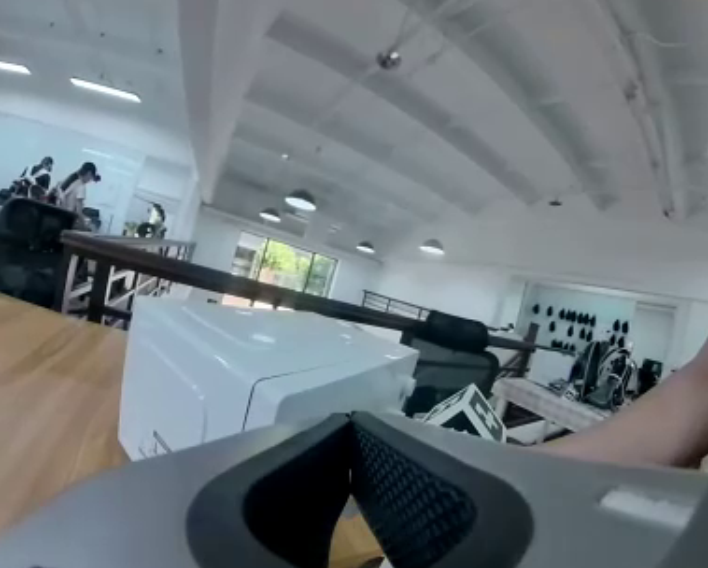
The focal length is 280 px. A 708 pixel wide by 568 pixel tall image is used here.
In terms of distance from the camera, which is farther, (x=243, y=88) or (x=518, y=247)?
(x=518, y=247)

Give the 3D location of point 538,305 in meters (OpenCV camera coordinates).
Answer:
(3.980, 0.491, 5.481)

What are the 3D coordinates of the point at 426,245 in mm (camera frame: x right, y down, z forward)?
(1476, -771, 5592)

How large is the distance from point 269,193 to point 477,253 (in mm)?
4610

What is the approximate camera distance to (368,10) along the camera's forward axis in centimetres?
215.0

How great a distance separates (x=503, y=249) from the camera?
17.346 feet

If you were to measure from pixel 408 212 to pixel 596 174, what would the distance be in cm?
375.5

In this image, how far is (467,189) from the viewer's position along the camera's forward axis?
5.34 metres

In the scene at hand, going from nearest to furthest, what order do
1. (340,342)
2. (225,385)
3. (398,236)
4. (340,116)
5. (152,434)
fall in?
1. (225,385)
2. (152,434)
3. (340,342)
4. (340,116)
5. (398,236)

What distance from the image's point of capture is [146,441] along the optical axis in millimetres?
297

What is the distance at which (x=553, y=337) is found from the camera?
5.24m

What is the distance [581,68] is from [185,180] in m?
6.10

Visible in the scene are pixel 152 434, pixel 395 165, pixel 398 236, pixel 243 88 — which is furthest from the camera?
pixel 398 236

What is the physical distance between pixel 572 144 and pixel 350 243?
14.300 feet

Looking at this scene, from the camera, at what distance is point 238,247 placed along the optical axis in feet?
18.33

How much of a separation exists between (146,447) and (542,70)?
12.474 ft

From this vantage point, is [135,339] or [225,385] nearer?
[225,385]

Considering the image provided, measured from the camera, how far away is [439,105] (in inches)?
130.78

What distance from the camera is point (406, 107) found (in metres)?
3.35

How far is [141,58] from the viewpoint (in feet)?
9.65

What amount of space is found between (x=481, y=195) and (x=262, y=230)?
181.87 inches

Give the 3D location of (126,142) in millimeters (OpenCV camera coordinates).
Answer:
(-4039, -2463, 3862)

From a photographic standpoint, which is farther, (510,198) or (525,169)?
(510,198)
